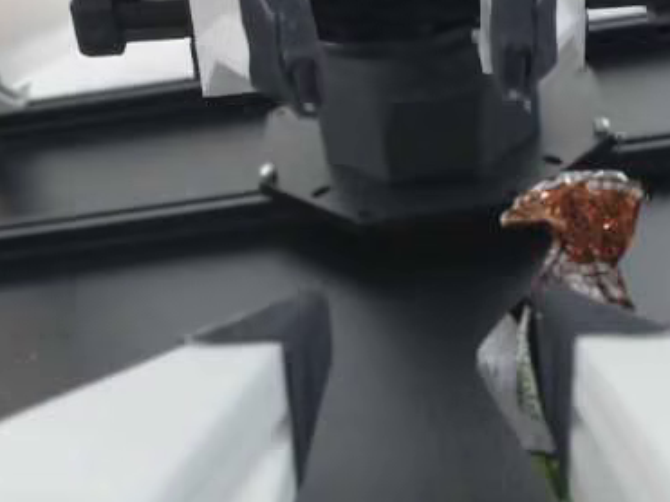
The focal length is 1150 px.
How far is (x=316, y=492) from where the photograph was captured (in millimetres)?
479

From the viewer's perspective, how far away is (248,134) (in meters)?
0.794

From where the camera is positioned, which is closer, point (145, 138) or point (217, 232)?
point (217, 232)

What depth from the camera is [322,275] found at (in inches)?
24.68

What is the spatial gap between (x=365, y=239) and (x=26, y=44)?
0.355m

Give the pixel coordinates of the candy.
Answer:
[578, 224]

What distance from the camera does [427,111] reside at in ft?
1.943

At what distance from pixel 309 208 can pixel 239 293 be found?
6.2 centimetres

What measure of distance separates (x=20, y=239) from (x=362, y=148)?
21.8cm

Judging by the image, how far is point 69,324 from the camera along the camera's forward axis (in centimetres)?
62.7

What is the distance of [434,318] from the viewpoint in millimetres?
574

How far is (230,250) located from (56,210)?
141 millimetres

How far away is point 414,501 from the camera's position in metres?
0.464

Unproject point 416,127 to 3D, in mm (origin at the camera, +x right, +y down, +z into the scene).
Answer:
(42, -64, 599)

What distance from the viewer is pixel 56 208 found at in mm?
747

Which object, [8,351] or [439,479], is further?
[8,351]

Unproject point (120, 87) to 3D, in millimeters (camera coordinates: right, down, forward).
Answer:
(-156, -119, 858)
